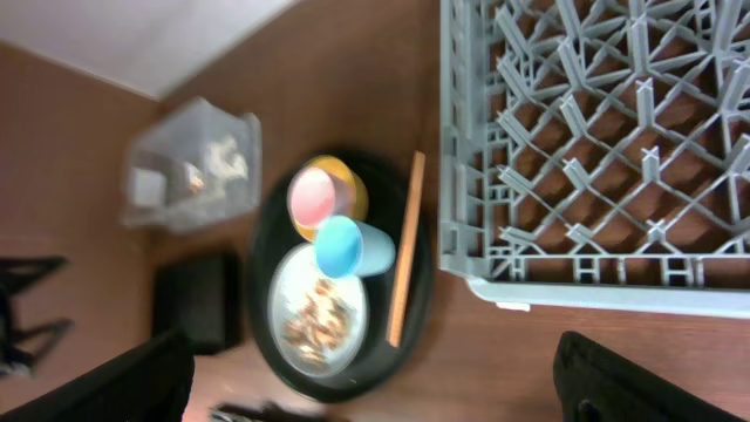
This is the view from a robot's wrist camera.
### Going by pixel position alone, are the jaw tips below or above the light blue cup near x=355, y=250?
below

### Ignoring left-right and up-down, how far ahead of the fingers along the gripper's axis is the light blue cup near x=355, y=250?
approximately 13.5 in

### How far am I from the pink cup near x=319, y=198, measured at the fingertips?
approximately 17.1 in

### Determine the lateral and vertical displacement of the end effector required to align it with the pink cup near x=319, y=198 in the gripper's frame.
2.9 in left / 5.1 in down

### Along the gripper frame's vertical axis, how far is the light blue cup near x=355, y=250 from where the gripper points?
6.9 in down

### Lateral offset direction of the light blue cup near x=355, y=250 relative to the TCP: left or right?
left

